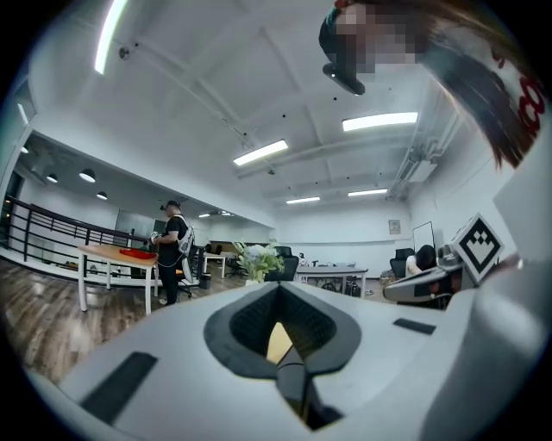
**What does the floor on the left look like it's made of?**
Wooden planks

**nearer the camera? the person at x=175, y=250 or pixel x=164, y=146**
person at x=175, y=250

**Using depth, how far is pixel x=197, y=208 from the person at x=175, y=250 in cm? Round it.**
456

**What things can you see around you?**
I can see people, tables, office chairs, a plant with pale flowers, a railing, ceiling lights and a black-and-white marker.

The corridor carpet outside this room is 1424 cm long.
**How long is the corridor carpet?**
1424 cm

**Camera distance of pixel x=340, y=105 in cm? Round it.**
177

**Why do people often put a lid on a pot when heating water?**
A lid keeps the heat in, so the water boils sooner.

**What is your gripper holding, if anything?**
I can't see anything being held in my gripper.

